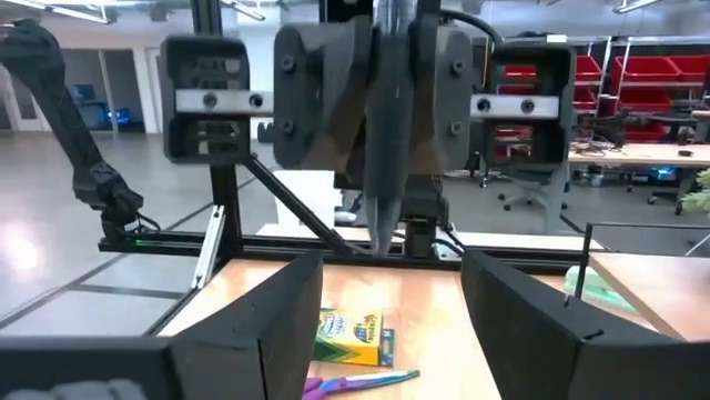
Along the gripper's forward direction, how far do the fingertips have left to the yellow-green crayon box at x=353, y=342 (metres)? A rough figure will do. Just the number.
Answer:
0.24
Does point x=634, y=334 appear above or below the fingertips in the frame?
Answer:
below
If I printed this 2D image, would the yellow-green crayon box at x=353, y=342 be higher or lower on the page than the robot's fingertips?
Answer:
lower
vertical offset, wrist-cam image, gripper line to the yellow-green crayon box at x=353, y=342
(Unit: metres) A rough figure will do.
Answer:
down: 0.25
